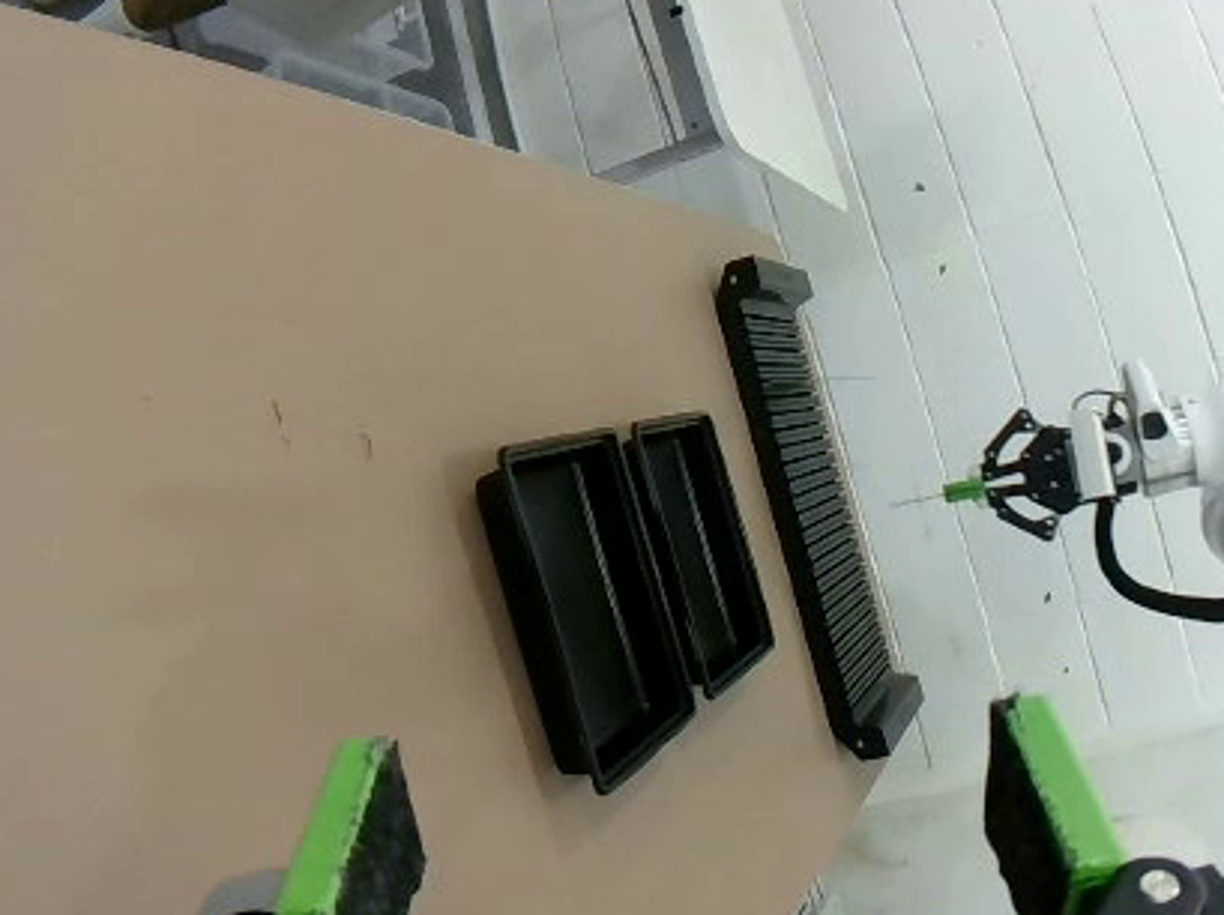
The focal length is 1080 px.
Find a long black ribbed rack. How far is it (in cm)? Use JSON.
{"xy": [869, 698], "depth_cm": 100.9}
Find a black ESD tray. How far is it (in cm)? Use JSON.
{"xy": [558, 503], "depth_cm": 63.6}
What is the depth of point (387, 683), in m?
0.46
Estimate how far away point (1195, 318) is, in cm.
188.5
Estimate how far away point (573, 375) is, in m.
0.70
